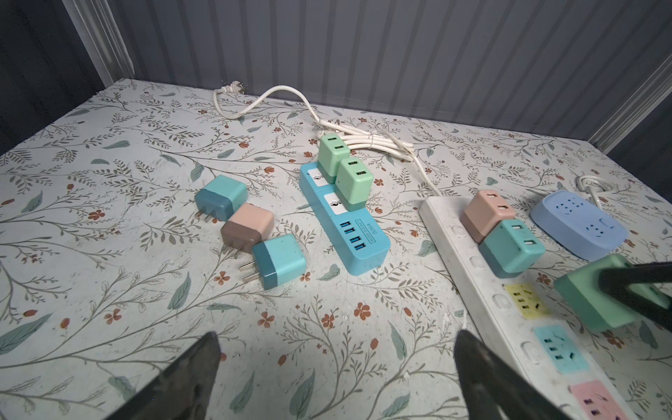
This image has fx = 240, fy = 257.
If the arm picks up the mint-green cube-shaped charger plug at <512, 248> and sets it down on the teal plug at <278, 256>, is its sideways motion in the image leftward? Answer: yes
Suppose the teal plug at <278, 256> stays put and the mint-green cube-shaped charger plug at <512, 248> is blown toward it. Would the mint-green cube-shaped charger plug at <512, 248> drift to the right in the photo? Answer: no
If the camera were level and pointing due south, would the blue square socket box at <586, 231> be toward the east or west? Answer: west
